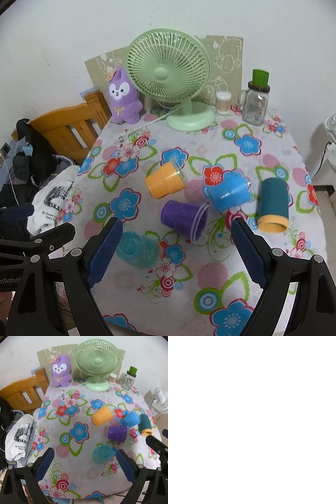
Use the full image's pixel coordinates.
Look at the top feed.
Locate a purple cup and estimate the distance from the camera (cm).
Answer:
[182, 217], 26.5 cm

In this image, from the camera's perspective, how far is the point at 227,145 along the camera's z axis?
17.27 inches

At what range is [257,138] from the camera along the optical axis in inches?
17.24

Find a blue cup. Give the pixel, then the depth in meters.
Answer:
(229, 194), 0.284 meters

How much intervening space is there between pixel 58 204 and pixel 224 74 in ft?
2.695

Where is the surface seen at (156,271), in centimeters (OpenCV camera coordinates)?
(-2.5, 20.4, 26.6)

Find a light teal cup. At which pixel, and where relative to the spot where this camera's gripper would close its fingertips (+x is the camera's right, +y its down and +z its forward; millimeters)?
(136, 249), offset (-60, 86, 100)

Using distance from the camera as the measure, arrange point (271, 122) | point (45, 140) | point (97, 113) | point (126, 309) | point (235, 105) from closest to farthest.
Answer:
point (126, 309) < point (271, 122) < point (235, 105) < point (97, 113) < point (45, 140)

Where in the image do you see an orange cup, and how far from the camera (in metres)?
(165,181), 0.332 metres

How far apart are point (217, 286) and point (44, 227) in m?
0.654

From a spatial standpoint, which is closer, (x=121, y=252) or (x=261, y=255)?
(x=261, y=255)

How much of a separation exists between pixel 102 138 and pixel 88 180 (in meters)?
0.197

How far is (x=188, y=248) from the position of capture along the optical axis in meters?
0.286

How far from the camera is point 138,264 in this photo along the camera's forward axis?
23.5 cm

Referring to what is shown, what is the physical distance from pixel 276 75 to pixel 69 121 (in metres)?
0.974

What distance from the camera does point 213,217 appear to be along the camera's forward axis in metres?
0.316

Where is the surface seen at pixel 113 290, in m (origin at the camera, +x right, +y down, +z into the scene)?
(-0.120, 0.254, 0.248)

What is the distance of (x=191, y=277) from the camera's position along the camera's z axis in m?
0.247

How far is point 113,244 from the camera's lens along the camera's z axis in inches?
3.85

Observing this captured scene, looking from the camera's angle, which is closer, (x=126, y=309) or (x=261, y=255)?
(x=261, y=255)

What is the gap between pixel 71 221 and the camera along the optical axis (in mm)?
373
